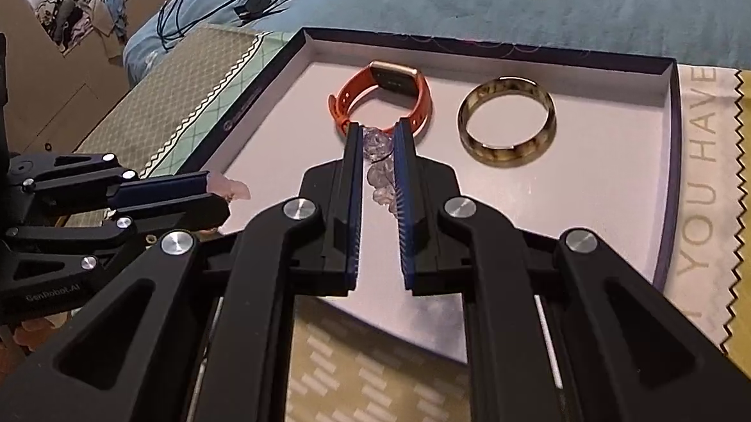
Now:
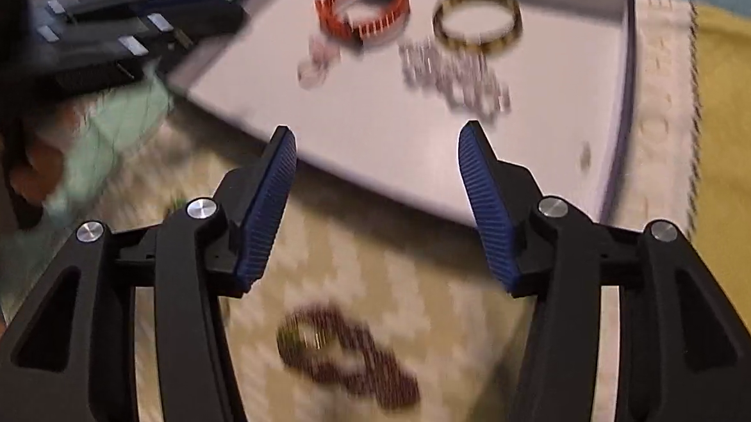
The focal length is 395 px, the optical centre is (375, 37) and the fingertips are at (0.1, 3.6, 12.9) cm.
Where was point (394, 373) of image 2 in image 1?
out of view
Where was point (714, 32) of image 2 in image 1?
out of view
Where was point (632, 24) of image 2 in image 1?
[677, 110]
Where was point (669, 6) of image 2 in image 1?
[713, 77]
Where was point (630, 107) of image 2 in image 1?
[675, 214]
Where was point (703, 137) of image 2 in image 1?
[746, 231]
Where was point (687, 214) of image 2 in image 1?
[724, 323]
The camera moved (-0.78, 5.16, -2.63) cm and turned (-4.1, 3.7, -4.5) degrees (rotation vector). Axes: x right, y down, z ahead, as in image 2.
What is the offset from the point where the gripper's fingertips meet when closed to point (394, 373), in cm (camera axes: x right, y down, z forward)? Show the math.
Match in image 1: out of view, so can't triangulate
Depth ≈ 12.2 cm
Right of the camera ≈ 0.8 cm
Down from the camera ≈ 14.3 cm
From the fingertips = (right, down, depth) − fingertips = (0.8, 14.3, 12.2) − (0.1, 3.6, 12.9) = (0.7, 10.7, -0.7) cm
Between the fingers? no
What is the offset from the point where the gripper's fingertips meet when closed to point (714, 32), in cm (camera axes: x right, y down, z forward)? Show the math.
Match in image 1: out of view, so can't triangulate
Depth ≈ 19.7 cm
Right of the camera ≈ 23.4 cm
Down from the camera ≈ -0.3 cm
From the fingertips = (right, down, depth) − fingertips = (23.4, -0.3, 19.7) − (0.1, 3.6, 12.9) = (23.3, -3.9, 6.8) cm
Between the fingers? no
